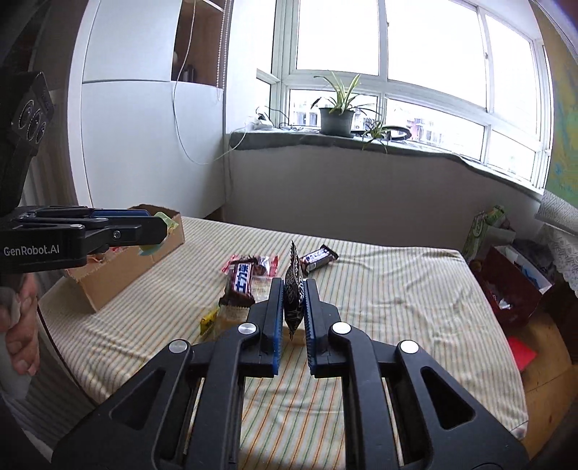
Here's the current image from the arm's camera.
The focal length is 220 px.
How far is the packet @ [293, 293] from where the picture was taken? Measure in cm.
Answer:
around 10.6 cm
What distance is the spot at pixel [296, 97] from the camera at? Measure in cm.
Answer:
around 140.3 cm
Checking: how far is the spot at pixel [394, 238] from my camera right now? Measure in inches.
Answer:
around 32.8 in
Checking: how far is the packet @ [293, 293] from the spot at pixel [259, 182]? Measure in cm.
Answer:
around 82.8 cm
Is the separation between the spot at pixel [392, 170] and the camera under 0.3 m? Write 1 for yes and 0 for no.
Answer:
0
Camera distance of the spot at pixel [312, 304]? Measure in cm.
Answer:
around 9.5 cm
